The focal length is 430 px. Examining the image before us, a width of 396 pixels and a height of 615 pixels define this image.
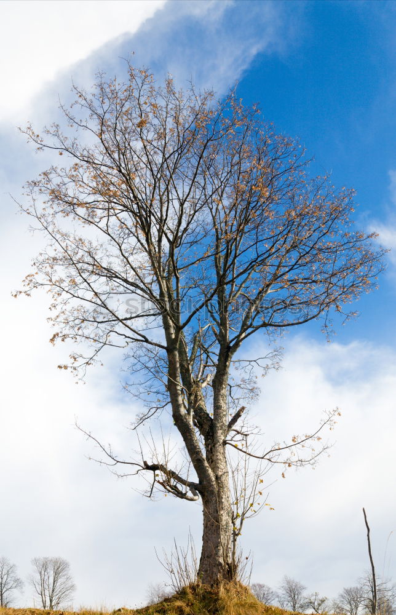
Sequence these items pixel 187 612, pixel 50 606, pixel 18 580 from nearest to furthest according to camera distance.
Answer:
pixel 187 612
pixel 50 606
pixel 18 580

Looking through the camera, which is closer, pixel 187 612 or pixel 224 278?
pixel 187 612

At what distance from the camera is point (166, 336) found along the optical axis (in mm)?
7324

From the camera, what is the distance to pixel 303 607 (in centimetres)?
675

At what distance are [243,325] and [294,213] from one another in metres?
2.37

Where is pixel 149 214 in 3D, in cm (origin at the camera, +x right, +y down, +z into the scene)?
(-85, -161, 746)

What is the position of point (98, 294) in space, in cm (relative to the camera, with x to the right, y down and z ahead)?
(-162, -20, 696)

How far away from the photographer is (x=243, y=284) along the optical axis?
8.49m

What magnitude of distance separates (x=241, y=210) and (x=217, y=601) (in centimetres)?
577

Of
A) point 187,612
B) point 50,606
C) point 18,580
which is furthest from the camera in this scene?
point 18,580

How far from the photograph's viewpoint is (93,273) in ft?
25.1

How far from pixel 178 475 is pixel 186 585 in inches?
56.0

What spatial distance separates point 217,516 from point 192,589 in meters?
0.96

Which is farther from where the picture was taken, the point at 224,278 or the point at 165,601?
the point at 224,278

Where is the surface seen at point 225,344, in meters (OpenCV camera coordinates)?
(0.51, 0.68, 7.83)

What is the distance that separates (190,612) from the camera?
214 inches

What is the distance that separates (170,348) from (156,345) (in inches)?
9.6

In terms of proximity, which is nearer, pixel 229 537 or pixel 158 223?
pixel 229 537

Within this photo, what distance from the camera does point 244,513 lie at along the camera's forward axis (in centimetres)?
636

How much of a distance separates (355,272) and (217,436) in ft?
13.5

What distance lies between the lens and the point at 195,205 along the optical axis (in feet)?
25.2

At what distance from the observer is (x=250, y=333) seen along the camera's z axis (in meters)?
7.76

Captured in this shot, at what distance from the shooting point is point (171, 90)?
7.51m
